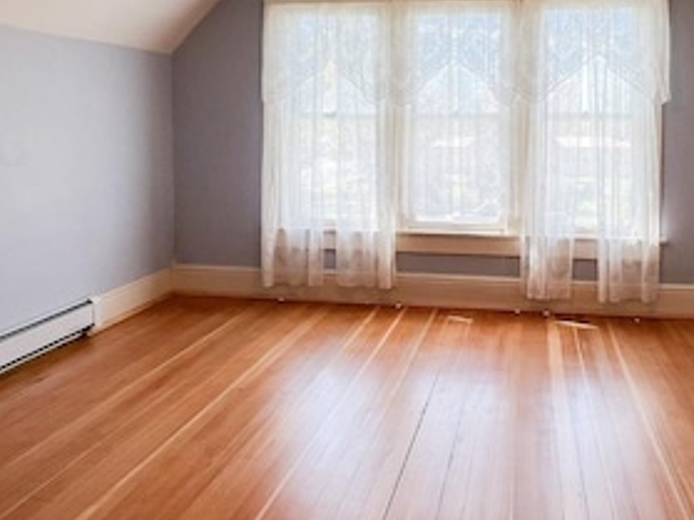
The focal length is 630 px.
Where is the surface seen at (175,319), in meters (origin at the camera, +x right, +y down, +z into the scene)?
(-1.14, 0.35, 4.67)

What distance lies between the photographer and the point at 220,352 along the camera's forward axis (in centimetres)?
401

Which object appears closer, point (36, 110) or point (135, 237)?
point (36, 110)

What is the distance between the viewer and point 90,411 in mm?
3303

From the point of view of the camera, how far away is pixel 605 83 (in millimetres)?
3967

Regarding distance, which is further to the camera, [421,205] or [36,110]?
[421,205]

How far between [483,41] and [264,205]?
2.03 m

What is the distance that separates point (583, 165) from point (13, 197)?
11.5ft

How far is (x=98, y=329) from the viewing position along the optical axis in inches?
177

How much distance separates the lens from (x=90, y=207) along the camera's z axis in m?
4.36

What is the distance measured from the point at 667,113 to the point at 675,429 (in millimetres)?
2217

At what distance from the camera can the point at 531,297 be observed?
14.5 feet

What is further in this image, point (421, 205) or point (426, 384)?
point (421, 205)

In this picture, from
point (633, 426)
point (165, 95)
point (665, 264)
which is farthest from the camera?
point (165, 95)

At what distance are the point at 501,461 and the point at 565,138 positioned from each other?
2356 mm

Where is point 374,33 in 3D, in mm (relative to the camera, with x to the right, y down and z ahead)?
(212, -1661, 4348)

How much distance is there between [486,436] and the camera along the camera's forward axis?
2878 mm

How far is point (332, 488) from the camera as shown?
8.42 ft

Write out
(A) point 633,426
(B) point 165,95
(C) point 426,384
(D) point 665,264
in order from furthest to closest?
(B) point 165,95
(D) point 665,264
(C) point 426,384
(A) point 633,426

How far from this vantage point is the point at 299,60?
4554mm

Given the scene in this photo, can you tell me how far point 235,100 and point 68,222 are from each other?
1472 mm

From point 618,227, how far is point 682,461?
6.35ft

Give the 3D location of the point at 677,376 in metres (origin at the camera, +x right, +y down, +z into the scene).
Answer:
(1.80, 0.61, 3.34)
